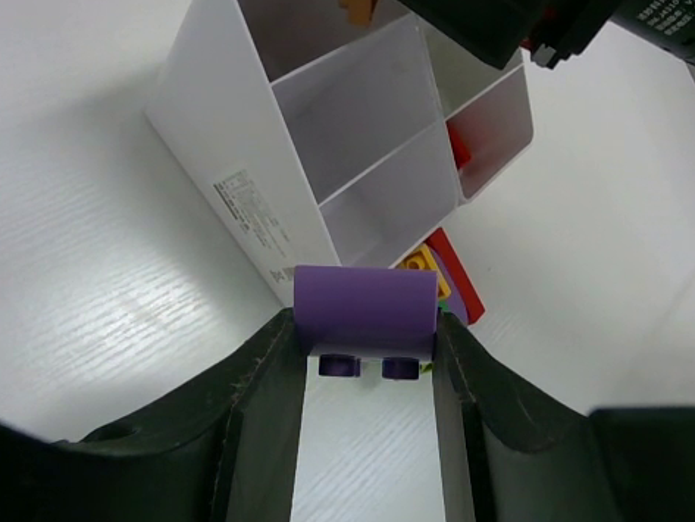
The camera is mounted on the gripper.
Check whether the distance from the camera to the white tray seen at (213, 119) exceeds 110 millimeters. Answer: yep
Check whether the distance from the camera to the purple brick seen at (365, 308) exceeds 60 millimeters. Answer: yep
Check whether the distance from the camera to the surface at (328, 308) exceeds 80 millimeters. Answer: yep
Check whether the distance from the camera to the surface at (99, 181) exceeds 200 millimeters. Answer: yep
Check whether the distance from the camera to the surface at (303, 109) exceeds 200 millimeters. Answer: yep
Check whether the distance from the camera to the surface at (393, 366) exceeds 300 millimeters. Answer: nope
